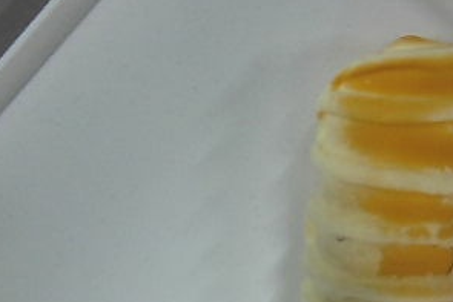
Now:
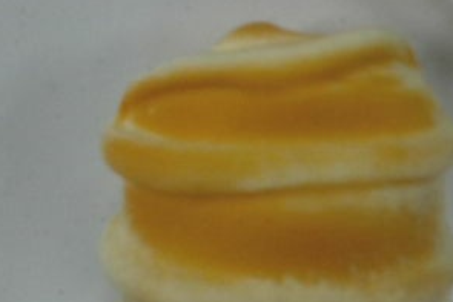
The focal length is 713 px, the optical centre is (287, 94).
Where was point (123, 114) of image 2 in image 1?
[336, 85]
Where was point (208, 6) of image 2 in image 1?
[359, 25]
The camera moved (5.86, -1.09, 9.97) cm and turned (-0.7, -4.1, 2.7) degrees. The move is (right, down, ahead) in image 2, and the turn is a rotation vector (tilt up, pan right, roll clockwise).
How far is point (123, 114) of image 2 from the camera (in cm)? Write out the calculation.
Match in image 1: (336, 85)
Lens distortion: small
With the camera's turn undone = (336, 85) rotated by (0.7, 4.1, -2.7) degrees = (387, 73)
Shift in x = 387 - 123 = 264 px
Pixels from centre = 387 - 287 = 100 px
Depth = (focal length × move right - pixels from centre × move ahead) / shift = (713 × 5.86 - 100 × 9.97) / 264 = (4178.18 - 997) / 264 = 3181.18 / 264 = 12.0 cm
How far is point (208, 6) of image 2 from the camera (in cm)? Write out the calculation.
Match in image 1: (359, 25)
Lens distortion: small
With the camera's turn undone = (359, 25) rotated by (0.7, 4.1, -2.7) degrees = (408, 11)
Shift in x = 408 - 208 = 200 px
Pixels from centre = 408 - 287 = 121 px
Depth = (focal length × move right - pixels from centre × move ahead) / shift = (713 × 5.86 - 121 × 9.97) / 200 = (4178.18 - 1206.37) / 200 = 2971.81 / 200 = 14.9 cm
